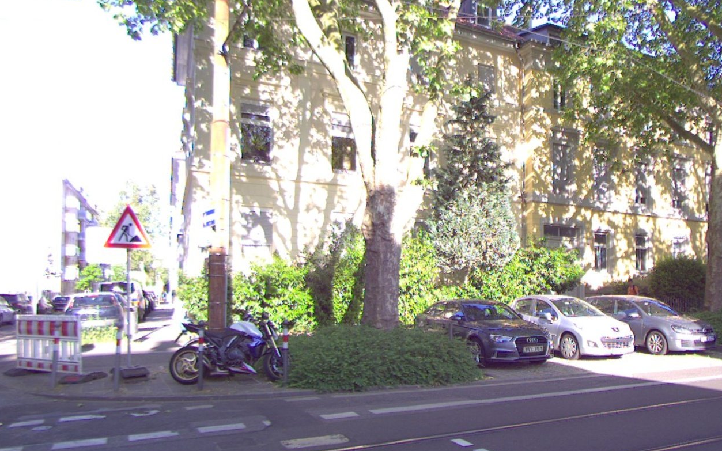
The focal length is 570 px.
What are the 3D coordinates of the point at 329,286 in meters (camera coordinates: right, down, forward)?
(-0.99, 1.90, 18.54)

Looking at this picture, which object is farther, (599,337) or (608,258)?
(608,258)

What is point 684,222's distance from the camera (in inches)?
1226

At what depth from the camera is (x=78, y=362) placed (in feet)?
40.3

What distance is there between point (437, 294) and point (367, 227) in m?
9.98

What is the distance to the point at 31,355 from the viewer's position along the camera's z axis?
11.1m

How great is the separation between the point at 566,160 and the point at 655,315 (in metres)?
14.3

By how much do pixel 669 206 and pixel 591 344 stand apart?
22.6m

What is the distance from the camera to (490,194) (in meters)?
20.5

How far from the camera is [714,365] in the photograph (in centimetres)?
1074

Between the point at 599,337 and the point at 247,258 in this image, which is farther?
the point at 247,258

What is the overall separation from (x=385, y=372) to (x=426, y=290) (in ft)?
35.9

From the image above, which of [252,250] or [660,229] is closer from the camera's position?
[252,250]

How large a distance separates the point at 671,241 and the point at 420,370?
90.1 ft

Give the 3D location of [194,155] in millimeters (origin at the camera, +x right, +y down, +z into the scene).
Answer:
(-5700, -2284, 20863)

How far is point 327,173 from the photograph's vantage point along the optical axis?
894 inches

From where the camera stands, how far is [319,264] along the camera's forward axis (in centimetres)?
1899

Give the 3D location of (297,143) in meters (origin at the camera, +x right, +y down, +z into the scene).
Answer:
(-2.36, -2.97, 22.30)

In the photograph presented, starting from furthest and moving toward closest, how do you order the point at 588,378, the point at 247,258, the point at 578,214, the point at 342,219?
the point at 578,214, the point at 342,219, the point at 247,258, the point at 588,378

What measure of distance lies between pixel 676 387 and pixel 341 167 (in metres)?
16.8

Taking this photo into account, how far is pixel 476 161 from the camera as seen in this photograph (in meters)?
20.5

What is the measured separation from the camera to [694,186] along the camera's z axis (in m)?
31.8

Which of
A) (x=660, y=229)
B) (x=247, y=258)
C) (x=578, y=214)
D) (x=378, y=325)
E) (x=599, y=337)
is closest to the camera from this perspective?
(x=378, y=325)
